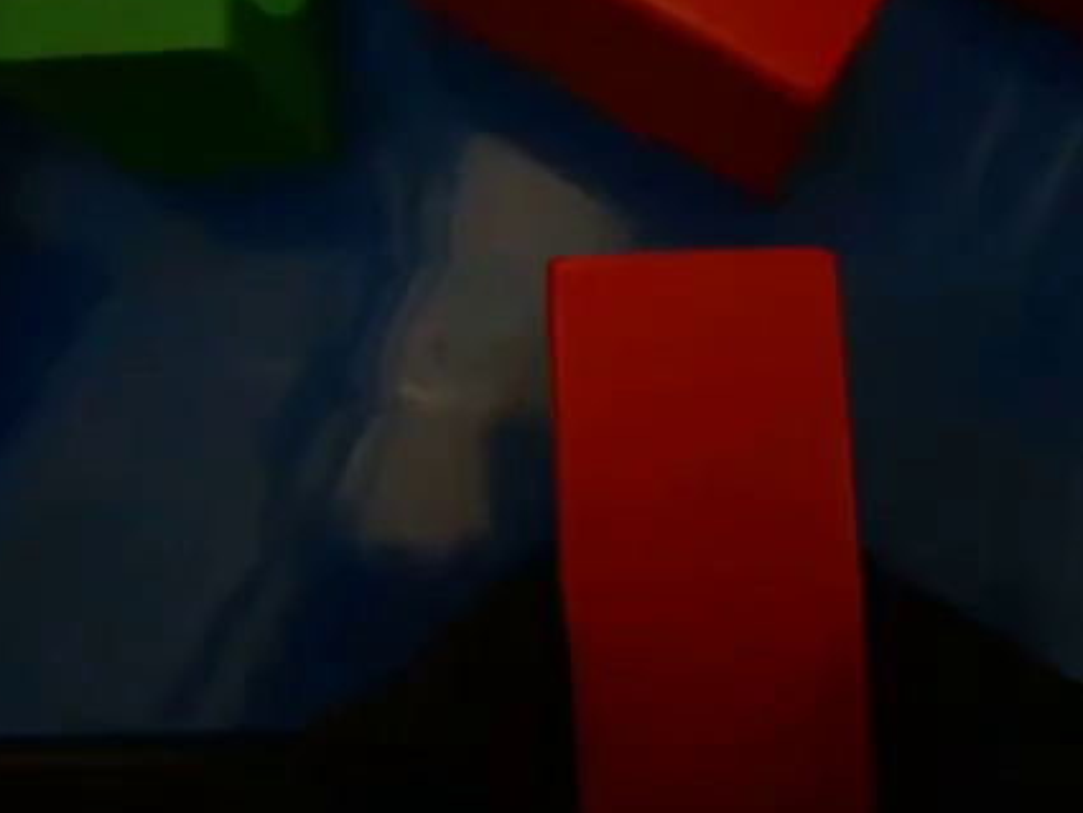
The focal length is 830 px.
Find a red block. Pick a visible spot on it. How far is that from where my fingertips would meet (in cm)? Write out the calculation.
Where the fingertips would meet: at (684, 569), depth ≈ 10.9 cm
Red block: at (704, 556), depth ≈ 8.0 cm
Ahead = object depth − fingertip depth = 8.0 − 10.9 = -2.9 cm
Right of the fingertips ≈ -0.1 cm
Down from the fingertips ≈ -0.6 cm
Total distance = √(ahead² + right² + down²) = √((-2.9)² + (-0.1)² + (-0.6)²) = 3.0 cm
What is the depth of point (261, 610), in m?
0.113
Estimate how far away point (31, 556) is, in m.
0.113
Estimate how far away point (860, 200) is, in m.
0.119
